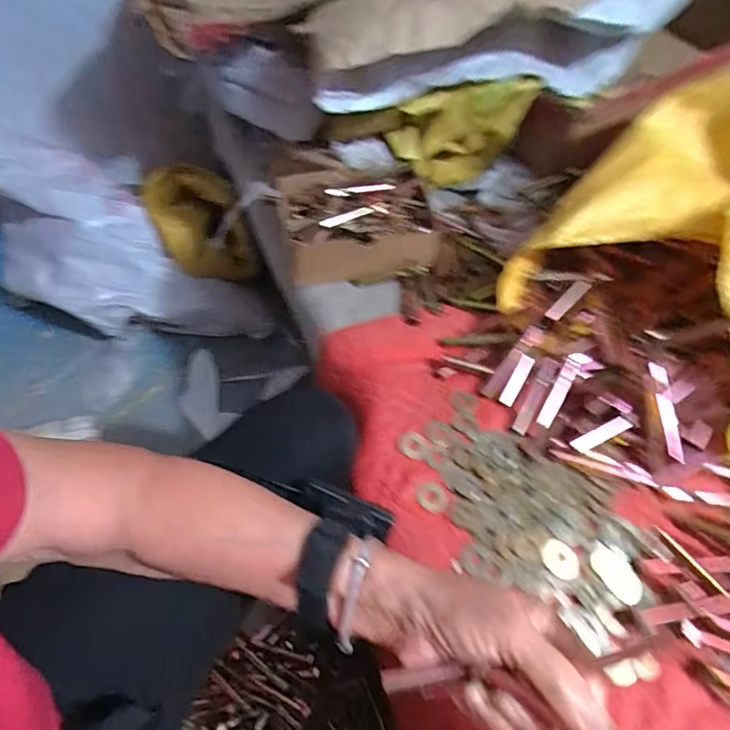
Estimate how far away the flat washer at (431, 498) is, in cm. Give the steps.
Endpoints: (415, 498), (448, 498)
Real size: about 2.9 cm
Apparent size = 448 - 415 = 33 px
Focal length: about 460 px
Distance = focal length * real size / apparent size = 460 * 2.9 / 33 = 40.4 cm
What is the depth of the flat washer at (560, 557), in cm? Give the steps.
Endpoints: (560, 540), (560, 579)
Real size: about 3.1 cm
Apparent size = 579 - 540 = 39 px
Distance = focal length * real size / apparent size = 460 * 3.1 / 39 = 36.6 cm
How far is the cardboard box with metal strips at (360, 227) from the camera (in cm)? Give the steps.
Endpoints: (288, 234), (440, 234)
Real size: about 19.9 cm
Apparent size = 440 - 288 = 152 px
Distance = focal length * real size / apparent size = 460 * 19.9 / 152 = 60.2 cm
